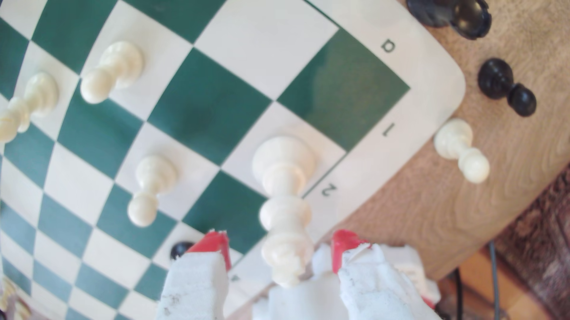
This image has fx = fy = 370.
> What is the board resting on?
It is resting on a brown wooden surface.
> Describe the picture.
A gripper with red-tipped fingers is at a tall white chess piece on a green and white board, with other pieces on and beside the board.
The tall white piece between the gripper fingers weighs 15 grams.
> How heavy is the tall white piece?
15 grams
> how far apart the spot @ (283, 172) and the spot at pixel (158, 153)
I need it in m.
Around 0.053 m
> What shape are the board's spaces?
Square
